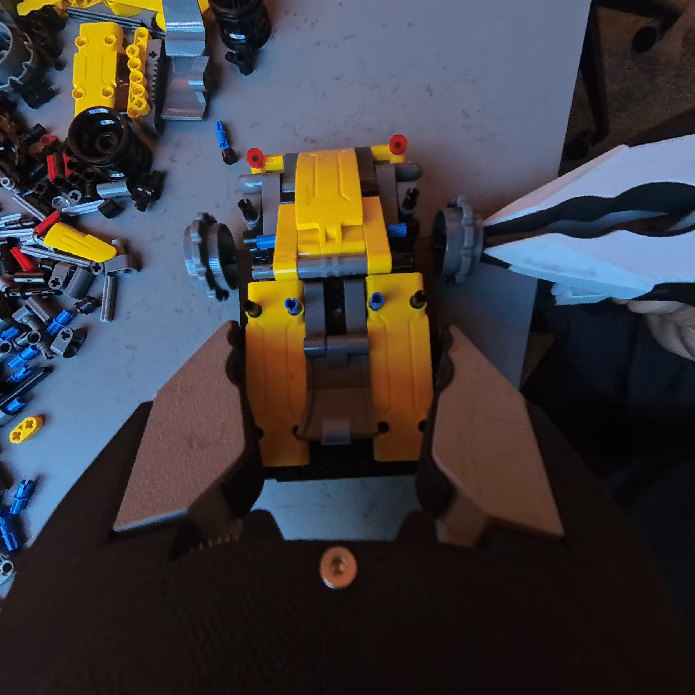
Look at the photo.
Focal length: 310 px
Prompt: Find the distance between the grey worktop at 432,81 and point 54,26. In centimeters, please.
Response: 22.2 centimeters

Prompt: please estimate depth for the yellow assembly at 328,189
In centimeters, please.
Response: 12.6 centimeters

Prompt: How much further from the camera does the black wheel at 100,139 appear to be than the toy car at 334,301, in centimeters?
Response: 3.4 centimeters

Prompt: Tell me the distance from the viewpoint to the grey worktop at 432,81. In centimeters, please.
Response: 17.8 centimeters

Prompt: Taking 40 centimeters as the threshold, is point 655,489 beyond it from the camera? True or false?
Response: false

Prompt: i need the depth for the small blue pin at 222,135
In centimeters, please.
Response: 16.9 centimeters

Prompt: Seen from the camera, which is farther off, point 54,26 or point 679,513?
Response: point 679,513

